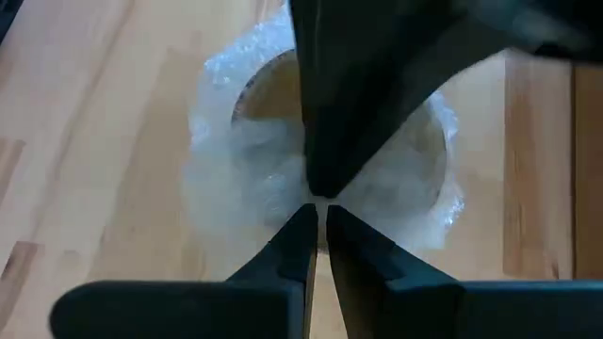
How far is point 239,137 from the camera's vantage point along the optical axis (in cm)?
11.7

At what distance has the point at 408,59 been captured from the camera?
6.5 centimetres

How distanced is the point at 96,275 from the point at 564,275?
305 millimetres

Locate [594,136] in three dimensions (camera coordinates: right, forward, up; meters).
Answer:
(0.216, 0.222, 0.025)

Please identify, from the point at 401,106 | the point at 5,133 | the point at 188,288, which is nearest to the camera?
the point at 188,288

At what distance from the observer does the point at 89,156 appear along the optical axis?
0.587 feet

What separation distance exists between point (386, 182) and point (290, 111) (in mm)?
44

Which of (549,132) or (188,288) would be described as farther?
(549,132)

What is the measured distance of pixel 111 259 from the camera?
172 millimetres

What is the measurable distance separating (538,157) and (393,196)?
0.186 m

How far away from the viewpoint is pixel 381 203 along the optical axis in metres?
0.109

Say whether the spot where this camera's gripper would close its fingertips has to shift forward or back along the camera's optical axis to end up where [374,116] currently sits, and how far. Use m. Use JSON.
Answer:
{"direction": "back", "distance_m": 0.033}

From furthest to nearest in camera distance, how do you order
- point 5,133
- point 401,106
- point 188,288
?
point 5,133
point 401,106
point 188,288

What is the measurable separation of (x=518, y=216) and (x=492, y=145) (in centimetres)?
5.4

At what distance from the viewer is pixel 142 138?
18.5 centimetres

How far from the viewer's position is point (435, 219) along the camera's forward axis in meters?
0.114

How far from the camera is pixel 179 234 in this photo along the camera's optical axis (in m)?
0.180

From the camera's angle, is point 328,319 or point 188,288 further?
point 328,319

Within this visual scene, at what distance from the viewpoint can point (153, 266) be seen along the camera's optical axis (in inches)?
6.87

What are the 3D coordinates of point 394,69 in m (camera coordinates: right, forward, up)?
(0.020, 0.067, 0.022)

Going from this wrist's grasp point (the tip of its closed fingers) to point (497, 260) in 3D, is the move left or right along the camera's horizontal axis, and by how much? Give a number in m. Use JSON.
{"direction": "right", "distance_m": 0.124}

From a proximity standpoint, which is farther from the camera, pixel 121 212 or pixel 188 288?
pixel 121 212

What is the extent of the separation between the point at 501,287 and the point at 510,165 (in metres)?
0.227

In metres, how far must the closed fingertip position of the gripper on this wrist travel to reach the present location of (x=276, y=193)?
0.022

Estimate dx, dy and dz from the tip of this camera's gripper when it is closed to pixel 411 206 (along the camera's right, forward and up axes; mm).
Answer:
(29, 2, 5)

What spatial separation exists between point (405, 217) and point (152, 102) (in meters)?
0.165

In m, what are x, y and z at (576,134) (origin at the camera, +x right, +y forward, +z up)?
(0.211, 0.232, 0.028)
